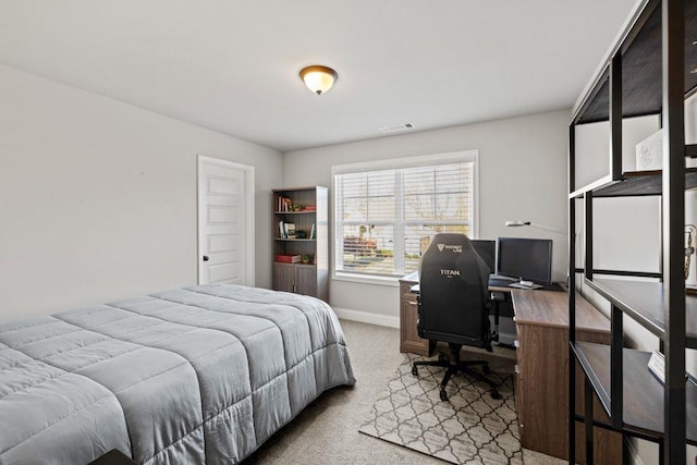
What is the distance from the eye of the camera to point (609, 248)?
2.25 m

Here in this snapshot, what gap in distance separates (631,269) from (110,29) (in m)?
3.52

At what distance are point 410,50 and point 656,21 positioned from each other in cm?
153

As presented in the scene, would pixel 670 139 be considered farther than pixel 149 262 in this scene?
No

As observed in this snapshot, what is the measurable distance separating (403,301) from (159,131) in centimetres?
312

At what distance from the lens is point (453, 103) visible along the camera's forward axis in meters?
3.15

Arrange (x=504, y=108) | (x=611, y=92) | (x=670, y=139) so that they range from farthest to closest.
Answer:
(x=504, y=108) > (x=611, y=92) > (x=670, y=139)

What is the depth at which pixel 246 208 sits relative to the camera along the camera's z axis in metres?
4.54

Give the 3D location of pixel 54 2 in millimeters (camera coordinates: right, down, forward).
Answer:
(-1571, -1230, 1731)

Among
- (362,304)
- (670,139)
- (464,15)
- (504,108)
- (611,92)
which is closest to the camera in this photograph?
(670,139)

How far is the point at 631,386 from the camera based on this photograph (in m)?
1.13

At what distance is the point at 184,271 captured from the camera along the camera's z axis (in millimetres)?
3678

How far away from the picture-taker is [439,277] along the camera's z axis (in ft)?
8.16

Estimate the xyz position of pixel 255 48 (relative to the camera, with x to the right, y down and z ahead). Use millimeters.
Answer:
(-623, -1232, 2166)

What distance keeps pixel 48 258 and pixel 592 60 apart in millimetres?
4453

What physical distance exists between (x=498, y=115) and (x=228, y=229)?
3535mm

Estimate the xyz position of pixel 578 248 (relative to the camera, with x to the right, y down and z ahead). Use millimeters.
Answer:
(2062, 146, 2896)

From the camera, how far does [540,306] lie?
2318 millimetres

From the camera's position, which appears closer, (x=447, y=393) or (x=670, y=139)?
(x=670, y=139)

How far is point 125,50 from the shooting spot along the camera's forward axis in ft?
7.20

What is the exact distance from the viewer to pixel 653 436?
94cm

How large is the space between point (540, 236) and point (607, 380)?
2532mm

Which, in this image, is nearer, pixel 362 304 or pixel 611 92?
pixel 611 92
